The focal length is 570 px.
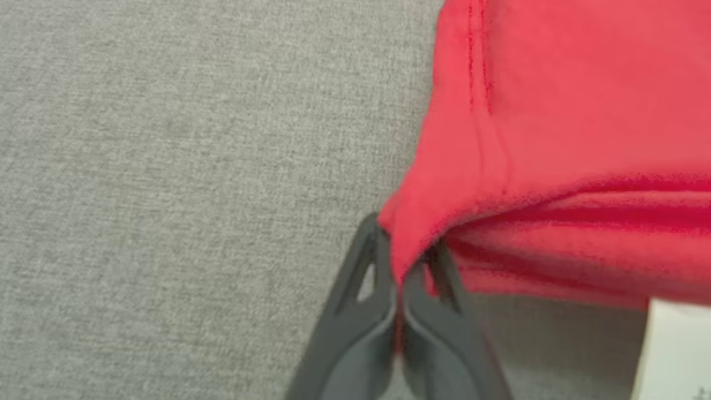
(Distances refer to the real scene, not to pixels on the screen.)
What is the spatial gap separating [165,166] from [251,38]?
65 mm

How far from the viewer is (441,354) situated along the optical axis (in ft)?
0.240

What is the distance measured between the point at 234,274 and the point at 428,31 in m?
0.122

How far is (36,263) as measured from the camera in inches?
5.86

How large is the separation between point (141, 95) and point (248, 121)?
0.038m

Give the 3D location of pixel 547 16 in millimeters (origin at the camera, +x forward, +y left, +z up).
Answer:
(192, -67, 64)

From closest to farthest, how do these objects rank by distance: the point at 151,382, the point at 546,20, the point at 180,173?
the point at 151,382
the point at 180,173
the point at 546,20

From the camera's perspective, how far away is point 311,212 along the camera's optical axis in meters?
0.160

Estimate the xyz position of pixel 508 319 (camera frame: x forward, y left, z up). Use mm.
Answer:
(145, -40, -31)

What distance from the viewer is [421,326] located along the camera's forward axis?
3.05 inches

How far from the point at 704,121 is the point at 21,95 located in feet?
0.698

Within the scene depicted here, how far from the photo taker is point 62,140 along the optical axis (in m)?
0.175

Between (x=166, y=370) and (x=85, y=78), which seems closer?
(x=166, y=370)

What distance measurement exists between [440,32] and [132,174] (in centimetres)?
11.6

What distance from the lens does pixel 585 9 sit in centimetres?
19.6

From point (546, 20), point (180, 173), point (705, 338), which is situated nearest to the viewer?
point (705, 338)

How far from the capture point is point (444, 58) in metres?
0.190

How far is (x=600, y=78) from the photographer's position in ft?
0.552

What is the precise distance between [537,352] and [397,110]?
8.8 cm

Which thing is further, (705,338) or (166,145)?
(166,145)

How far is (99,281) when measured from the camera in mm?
147

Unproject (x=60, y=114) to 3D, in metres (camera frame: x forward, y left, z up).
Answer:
(0.181, 0.093, 0.027)
